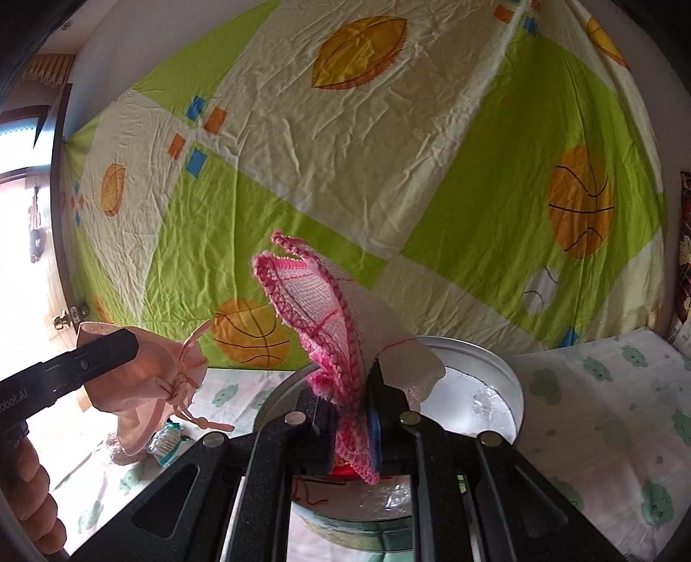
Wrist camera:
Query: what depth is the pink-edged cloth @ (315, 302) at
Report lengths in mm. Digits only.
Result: 103
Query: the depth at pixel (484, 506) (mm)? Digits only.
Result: 47
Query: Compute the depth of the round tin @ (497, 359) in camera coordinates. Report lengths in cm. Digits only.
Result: 25.5
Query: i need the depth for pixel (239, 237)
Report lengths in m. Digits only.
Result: 0.348
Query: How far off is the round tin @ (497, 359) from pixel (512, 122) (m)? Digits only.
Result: 0.297
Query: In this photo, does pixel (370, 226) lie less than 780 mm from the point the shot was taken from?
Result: Yes.
